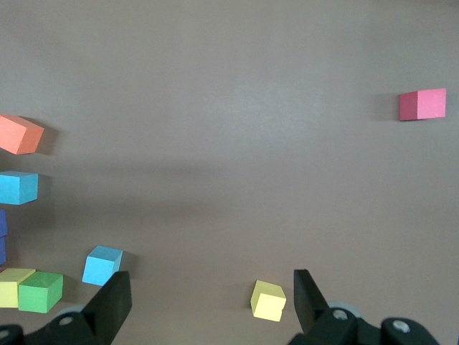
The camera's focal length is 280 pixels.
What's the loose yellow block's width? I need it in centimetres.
roughly 7.8 cm
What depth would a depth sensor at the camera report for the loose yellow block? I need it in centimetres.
roughly 62.4 cm
